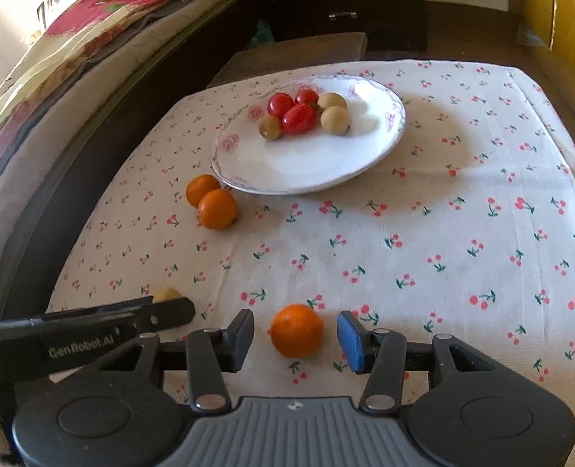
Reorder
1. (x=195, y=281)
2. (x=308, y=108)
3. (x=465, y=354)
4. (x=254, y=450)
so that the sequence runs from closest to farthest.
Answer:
(x=254, y=450), (x=465, y=354), (x=195, y=281), (x=308, y=108)

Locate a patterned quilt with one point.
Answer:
(60, 59)

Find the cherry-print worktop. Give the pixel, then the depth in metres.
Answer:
(447, 252), 0.173 metres

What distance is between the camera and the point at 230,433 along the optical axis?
4.5 cm

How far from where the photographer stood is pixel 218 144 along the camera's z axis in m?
0.270

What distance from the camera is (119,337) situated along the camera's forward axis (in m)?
0.118

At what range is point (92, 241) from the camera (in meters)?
0.301

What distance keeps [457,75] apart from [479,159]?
0.157 m

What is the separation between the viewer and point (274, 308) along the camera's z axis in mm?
192

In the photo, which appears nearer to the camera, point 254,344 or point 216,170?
point 254,344

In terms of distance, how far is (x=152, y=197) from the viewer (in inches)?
12.09

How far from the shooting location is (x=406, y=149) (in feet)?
0.763

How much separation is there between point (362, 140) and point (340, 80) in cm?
9.0

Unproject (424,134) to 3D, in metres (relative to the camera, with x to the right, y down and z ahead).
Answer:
(0.127, -0.095, 0.237)

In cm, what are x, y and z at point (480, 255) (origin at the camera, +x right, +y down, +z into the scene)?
(13.1, 1.3, 16.3)

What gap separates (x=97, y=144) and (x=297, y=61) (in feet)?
1.130

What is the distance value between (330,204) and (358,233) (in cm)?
3.5

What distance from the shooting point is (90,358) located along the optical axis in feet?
0.331

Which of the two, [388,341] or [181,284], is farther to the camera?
[181,284]
